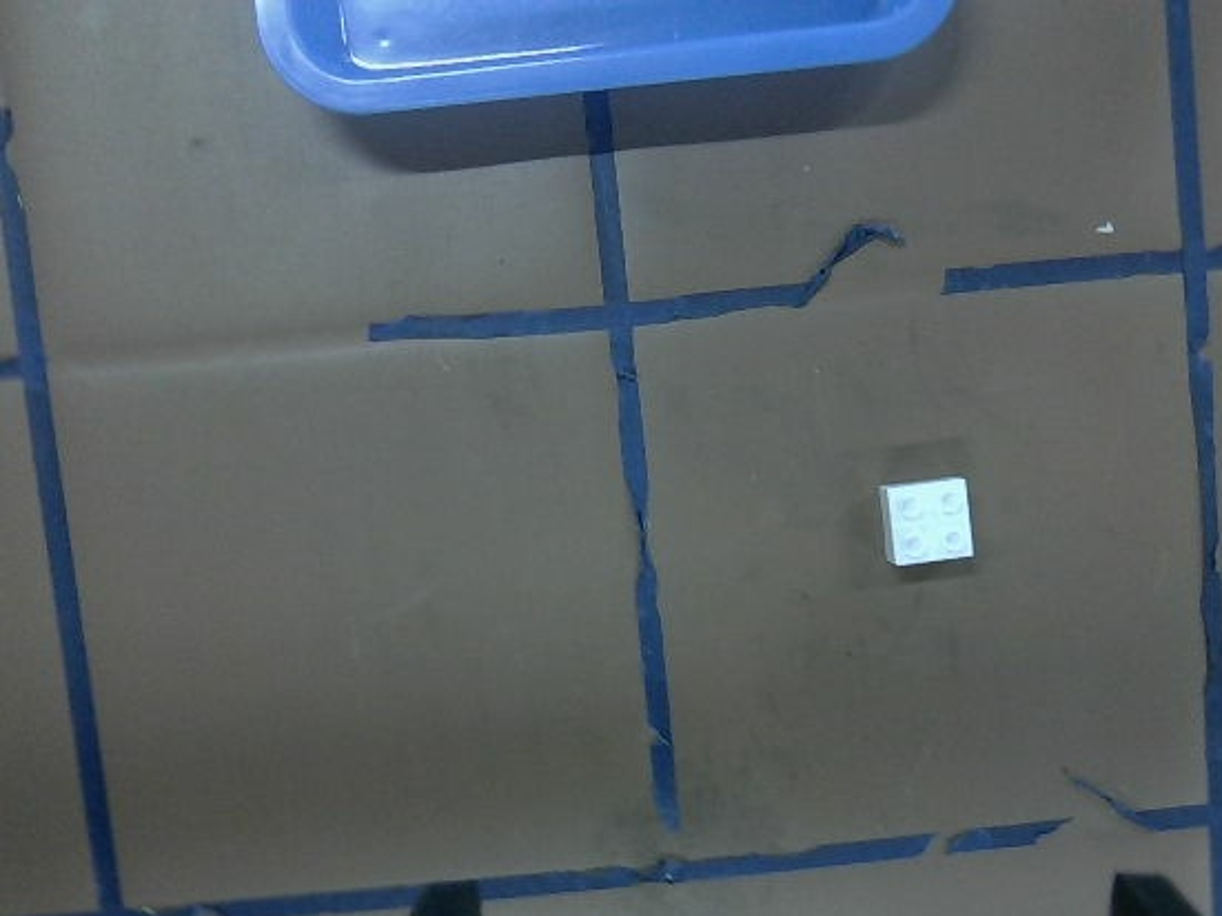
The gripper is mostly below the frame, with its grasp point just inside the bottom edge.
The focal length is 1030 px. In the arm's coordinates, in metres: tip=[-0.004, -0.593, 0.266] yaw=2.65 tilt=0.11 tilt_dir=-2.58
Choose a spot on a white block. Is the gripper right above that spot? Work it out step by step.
White block: at (923, 511)
Going straight down, the gripper lands at: (711, 657)
Offset right in the picture ≈ 0.085 m
Offset up in the picture ≈ 0.059 m
Picture right, in the arm's axes = (cos(yaw), sin(yaw)) = (cos(2.65), sin(2.65)) = (-0.882, 0.472)
Picture up, in the arm's axes = (-sin(yaw), cos(yaw)) = (-0.472, -0.882)
Move = offset right × picture right + offset up × picture up = 0.085 × (-0.882, 0.472) + 0.059 × (-0.472, -0.882) = (-0.103, -0.012) m
Goal = tip + move = (-0.004, -0.593) + (-0.103, -0.012) = (-0.107, -0.605) m
Distance to move = √((-0.103)² + (-0.012)²) = 0.104 m
Lined up (within 0.02 m)? 0.104 ≥ 0.02, so no
